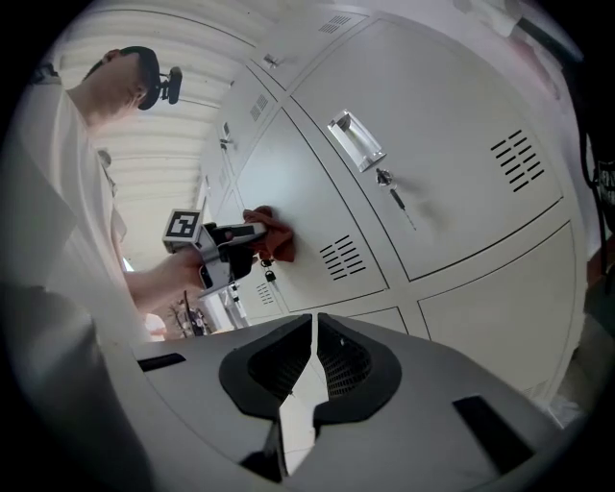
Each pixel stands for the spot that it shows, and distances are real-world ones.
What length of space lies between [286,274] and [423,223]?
0.276 metres

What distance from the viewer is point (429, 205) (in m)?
0.143

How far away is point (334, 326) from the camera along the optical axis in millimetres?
85

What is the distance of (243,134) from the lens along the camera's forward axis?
1.163 ft

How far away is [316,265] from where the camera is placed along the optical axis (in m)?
0.268

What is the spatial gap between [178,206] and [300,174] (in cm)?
298.9

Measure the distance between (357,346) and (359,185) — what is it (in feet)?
0.639

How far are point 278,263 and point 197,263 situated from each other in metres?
0.175

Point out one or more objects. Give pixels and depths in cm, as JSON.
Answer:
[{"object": "vent", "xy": [343, 257], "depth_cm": 23.0}]

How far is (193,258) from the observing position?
0.651ft

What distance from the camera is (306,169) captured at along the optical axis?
0.802ft

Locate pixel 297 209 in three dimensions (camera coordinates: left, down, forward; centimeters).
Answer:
(2.4, -6.8, 27.3)

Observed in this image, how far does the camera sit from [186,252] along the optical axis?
7.66 inches

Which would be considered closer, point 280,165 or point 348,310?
point 348,310

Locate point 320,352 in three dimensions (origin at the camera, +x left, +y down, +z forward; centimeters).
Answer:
(-0.8, 8.2, 9.6)

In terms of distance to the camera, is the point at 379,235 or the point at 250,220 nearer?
the point at 379,235

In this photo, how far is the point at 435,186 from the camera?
13.4cm
